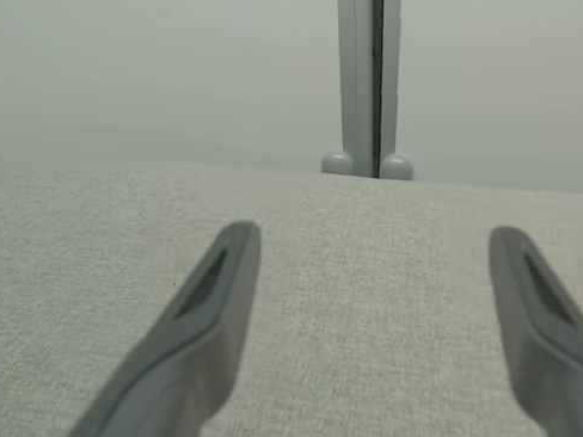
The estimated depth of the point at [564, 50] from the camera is 55 cm.
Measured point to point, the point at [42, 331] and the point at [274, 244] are 12 cm apart.
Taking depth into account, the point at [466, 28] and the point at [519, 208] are 30 cm apart.
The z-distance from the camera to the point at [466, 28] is 58 cm.
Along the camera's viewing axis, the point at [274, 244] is 32 cm out.
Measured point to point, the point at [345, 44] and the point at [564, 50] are 23 cm apart.
